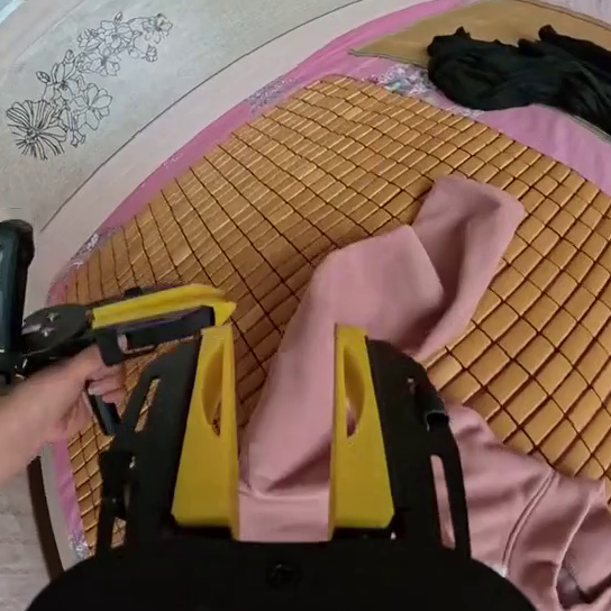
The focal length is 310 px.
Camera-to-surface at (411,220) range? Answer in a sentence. The camera sees the surface at (411,220) at a depth of 14.1 in.
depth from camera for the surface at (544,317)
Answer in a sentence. In this image, the depth of the surface at (544,317) is roughly 10.1 in.
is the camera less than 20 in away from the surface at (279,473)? yep
